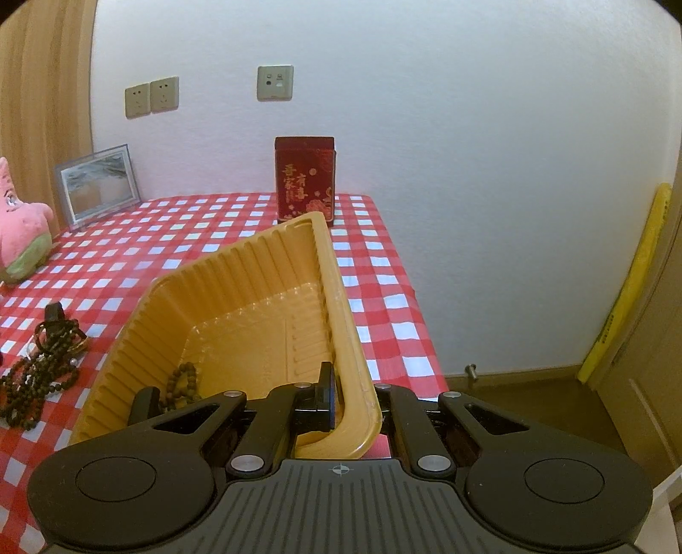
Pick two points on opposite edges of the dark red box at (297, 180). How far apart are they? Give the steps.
Real size: about 10.4 cm
Edges: (275, 180), (334, 180)
Apparent size = 334 - 275 = 59 px
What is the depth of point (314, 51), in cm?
57.5
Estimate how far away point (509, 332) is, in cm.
106.4
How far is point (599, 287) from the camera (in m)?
0.970
